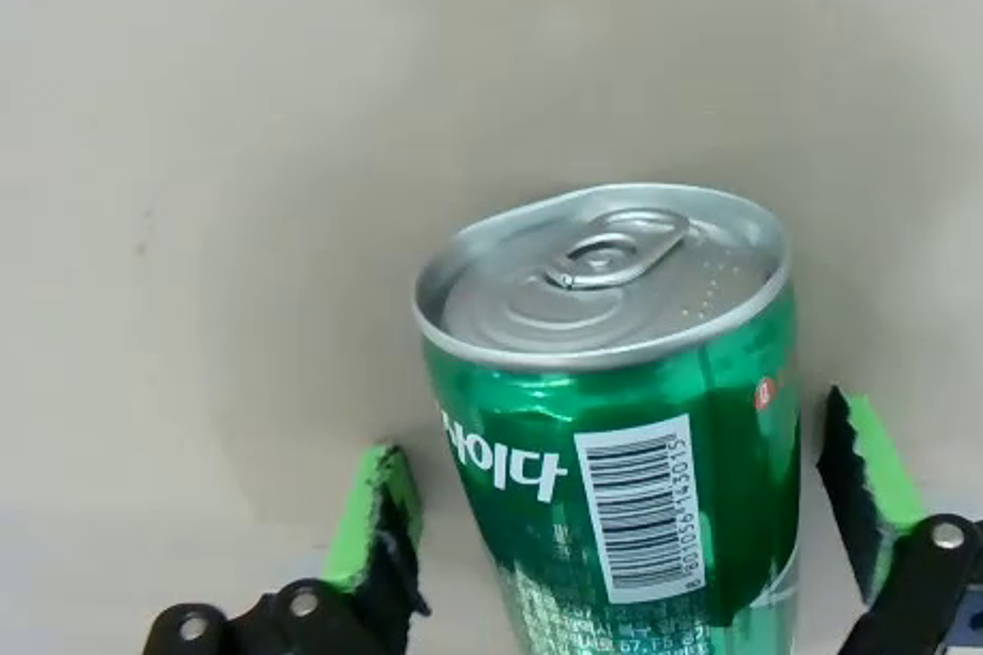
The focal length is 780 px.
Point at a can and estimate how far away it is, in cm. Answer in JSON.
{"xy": [609, 328], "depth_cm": 10.3}
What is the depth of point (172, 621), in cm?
8.9
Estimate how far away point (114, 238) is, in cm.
12.7
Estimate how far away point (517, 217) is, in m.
0.127
